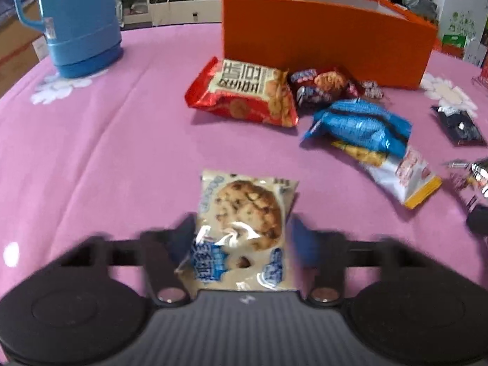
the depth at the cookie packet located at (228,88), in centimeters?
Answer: 23.5 centimeters.
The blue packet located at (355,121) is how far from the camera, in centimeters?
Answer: 19.3 centimeters.
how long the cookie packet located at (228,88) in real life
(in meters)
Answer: 0.098 meters.
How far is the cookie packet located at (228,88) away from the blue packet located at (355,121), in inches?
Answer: 4.6 inches.
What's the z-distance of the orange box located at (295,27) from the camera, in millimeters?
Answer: 253 millimeters.
